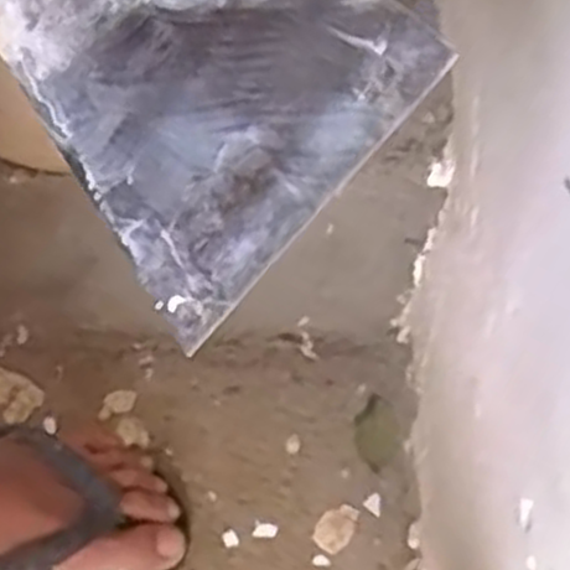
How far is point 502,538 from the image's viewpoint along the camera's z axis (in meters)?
0.50

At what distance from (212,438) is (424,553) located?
158 mm

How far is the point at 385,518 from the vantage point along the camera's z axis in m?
0.68

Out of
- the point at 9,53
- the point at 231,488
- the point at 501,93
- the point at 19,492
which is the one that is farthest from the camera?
the point at 231,488

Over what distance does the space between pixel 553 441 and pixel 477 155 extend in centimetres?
16.7

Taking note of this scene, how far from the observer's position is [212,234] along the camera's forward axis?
21.5 centimetres

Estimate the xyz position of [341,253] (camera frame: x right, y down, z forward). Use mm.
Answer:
(38, -22, 668)

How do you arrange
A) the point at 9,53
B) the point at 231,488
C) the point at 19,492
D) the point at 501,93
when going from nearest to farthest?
the point at 9,53
the point at 501,93
the point at 19,492
the point at 231,488

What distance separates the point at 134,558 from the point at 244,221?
47.3 centimetres

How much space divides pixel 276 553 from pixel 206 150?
1.651 ft

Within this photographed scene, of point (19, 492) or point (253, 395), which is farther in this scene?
point (253, 395)

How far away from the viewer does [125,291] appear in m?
0.69

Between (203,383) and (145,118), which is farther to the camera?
(203,383)

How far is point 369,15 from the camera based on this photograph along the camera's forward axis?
0.563 ft

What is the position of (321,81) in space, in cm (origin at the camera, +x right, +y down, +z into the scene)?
(0.7, -3.9, 18.3)

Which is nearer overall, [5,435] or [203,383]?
[5,435]

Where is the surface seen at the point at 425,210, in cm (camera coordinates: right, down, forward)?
(9.0, -4.9, 63.6)

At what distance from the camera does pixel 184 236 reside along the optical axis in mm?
220

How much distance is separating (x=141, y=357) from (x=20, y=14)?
509 millimetres

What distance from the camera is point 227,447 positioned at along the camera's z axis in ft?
2.29

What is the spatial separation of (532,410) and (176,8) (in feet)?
1.05

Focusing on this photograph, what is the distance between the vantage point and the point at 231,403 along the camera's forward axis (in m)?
0.71

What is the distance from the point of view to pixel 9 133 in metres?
0.55
